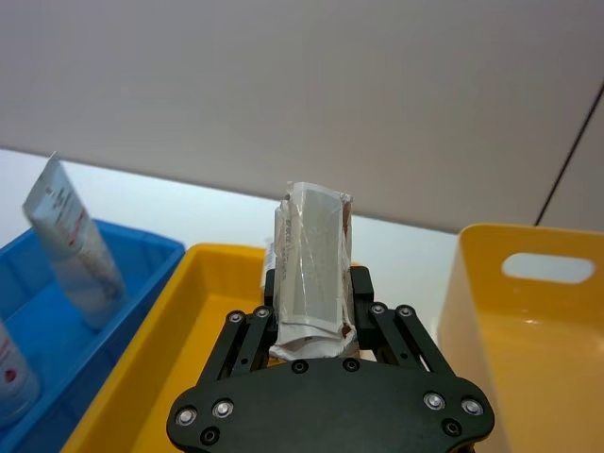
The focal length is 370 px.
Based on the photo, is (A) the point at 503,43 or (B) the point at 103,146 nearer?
(A) the point at 503,43

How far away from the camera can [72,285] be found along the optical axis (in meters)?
0.324

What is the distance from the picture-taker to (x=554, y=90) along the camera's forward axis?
0.389m

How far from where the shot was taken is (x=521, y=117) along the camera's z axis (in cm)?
41.4

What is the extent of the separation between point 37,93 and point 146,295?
444 mm

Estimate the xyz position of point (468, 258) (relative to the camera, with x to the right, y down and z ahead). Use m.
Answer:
(0.160, 0.031, 0.359)

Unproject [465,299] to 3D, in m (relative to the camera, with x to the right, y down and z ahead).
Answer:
(0.123, 0.056, 0.280)

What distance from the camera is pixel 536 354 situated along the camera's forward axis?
36.6cm

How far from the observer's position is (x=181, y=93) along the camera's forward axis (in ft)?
1.652

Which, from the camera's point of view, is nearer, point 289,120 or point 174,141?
point 289,120

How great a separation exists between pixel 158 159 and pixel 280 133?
0.715 feet

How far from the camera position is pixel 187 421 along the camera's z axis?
0.337ft

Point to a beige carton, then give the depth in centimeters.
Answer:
[315,256], 15.1 centimeters

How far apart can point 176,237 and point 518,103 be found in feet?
1.451

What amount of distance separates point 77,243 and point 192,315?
12.6 cm

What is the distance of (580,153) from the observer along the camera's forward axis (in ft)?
1.378

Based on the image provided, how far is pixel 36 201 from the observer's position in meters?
0.254

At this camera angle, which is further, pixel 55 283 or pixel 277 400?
pixel 55 283
